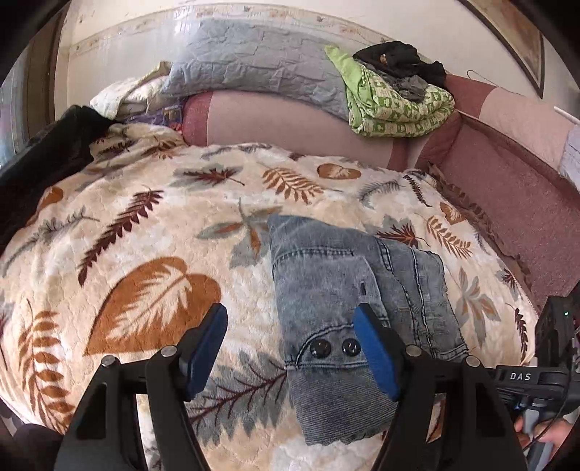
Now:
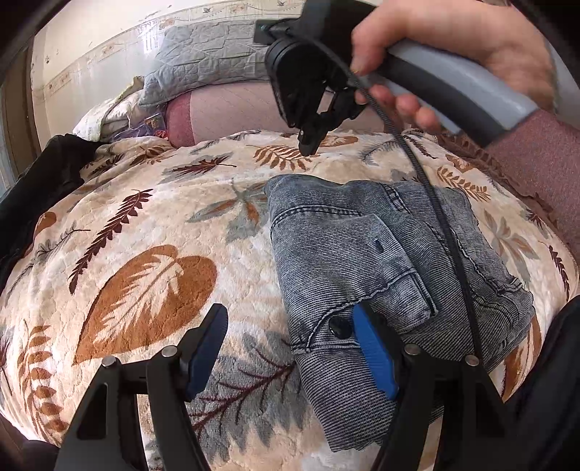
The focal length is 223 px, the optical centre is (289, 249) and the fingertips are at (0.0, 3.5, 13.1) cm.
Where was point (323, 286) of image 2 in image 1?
[311, 316]
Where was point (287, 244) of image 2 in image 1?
[287, 281]
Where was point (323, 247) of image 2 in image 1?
[316, 285]
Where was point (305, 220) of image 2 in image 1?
[303, 262]
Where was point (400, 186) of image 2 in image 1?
[391, 245]
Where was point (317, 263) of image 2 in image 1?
[309, 297]
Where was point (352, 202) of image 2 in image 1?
[346, 244]
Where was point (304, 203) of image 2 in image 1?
[303, 246]
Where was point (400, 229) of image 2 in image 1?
[382, 282]
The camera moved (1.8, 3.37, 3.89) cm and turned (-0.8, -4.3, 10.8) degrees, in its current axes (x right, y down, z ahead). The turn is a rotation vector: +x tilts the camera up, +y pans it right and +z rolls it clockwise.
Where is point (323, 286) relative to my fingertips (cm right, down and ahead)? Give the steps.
Match in image 1: (311, 316)
Lens distortion: too large to triangulate
Depth by eye ~ 12.9 cm
Right of the camera = (x - centre x) * depth / focal length = (323 - 289) * 12.9 / 223 = 2.0 cm
Down from the camera = (y - centre y) * depth / focal length = (286 - 249) * 12.9 / 223 = 2.1 cm
Offset = (right, down, depth) - fingertips = (2.0, 2.1, 12.9) - (0.0, 3.5, 13.1) = (2.0, -1.4, -0.2) cm
Between the fingers? maybe
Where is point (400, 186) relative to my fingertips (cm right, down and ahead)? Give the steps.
Match in image 1: (391, 245)
Lens distortion: too large to triangulate
Depth by eye ~ 19.6 cm
Right of the camera ~ 11.2 cm
Down from the camera ~ -6.3 cm
Offset = (right, down, depth) - fingertips = (11.2, -6.3, 19.6) - (0.0, 3.5, 13.1) = (11.2, -9.8, 6.5) cm
Between the fingers? no
